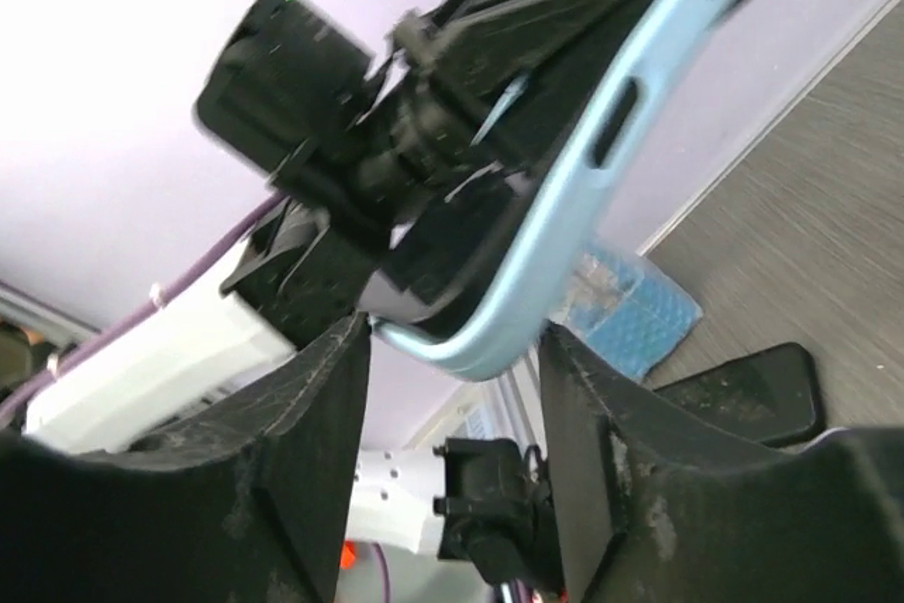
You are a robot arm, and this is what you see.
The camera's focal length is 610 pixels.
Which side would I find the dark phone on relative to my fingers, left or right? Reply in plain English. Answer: In this image, the dark phone sits on the gripper's right.
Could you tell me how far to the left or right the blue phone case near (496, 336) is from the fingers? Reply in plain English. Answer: Measured sideways from the fingers, the position of the blue phone case is 1 centimetre right.
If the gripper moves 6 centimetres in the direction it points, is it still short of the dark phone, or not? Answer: yes
